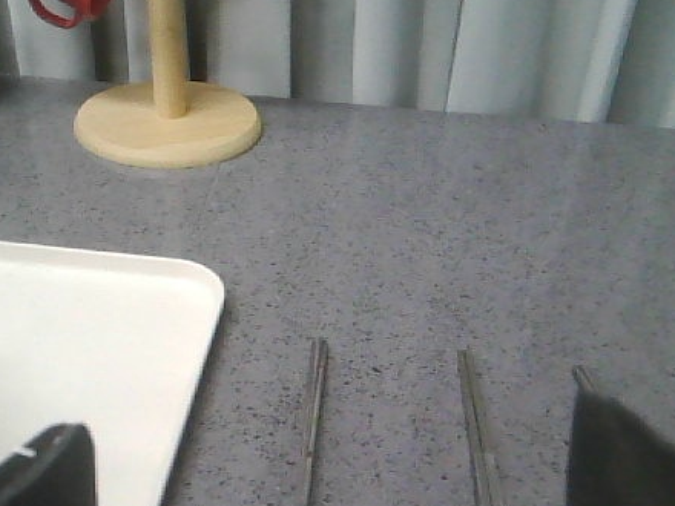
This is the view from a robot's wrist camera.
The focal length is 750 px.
Of the two, the spot at (x=404, y=287) and the spot at (x=464, y=51), which is closest to the camera?
The spot at (x=404, y=287).

Depth reading at the spot at (x=393, y=296)?
Around 456 mm.

Would you say the spot at (x=468, y=143) sits under 500 mm away from the camera?
No.

Is the camera closer to the spot at (x=530, y=310) than to the spot at (x=82, y=177)?
Yes.

